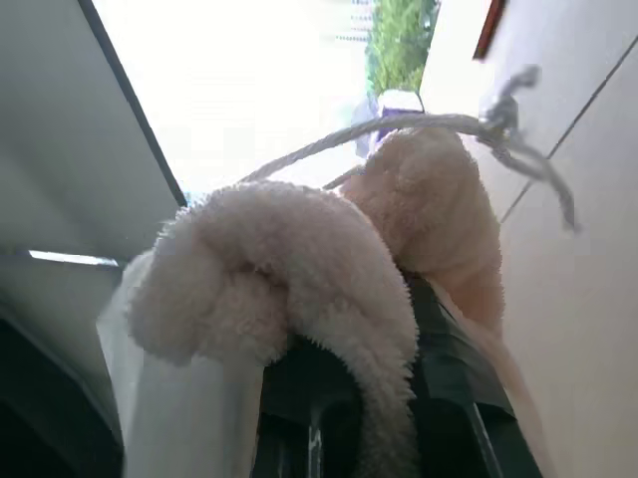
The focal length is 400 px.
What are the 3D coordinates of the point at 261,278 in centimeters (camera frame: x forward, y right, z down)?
(6.2, -0.8, 0.6)

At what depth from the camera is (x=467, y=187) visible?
8.5 centimetres

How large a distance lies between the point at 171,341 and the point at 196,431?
0.031 m

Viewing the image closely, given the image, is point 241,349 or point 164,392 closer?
point 241,349

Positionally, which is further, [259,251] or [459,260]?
[459,260]

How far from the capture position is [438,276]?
9.3 cm

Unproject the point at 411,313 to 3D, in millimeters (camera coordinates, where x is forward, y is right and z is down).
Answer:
(60, 15, 11)

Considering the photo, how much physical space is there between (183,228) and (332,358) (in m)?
0.031

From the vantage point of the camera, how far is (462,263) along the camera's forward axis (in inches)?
3.59

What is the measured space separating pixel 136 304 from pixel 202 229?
1.7 centimetres

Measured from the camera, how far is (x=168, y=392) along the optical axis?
0.290 feet

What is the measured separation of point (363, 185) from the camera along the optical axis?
89mm

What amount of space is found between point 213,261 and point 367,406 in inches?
1.23

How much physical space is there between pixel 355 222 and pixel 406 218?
0.023 metres

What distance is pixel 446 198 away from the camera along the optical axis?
84 mm

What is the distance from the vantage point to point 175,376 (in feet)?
0.278

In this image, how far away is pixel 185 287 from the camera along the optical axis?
61 mm

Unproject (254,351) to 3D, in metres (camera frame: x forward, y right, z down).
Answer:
(0.058, -0.009, 0.016)

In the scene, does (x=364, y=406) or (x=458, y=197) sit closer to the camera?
(x=364, y=406)

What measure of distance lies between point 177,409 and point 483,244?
0.078 m

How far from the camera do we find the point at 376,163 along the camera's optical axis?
0.293 feet
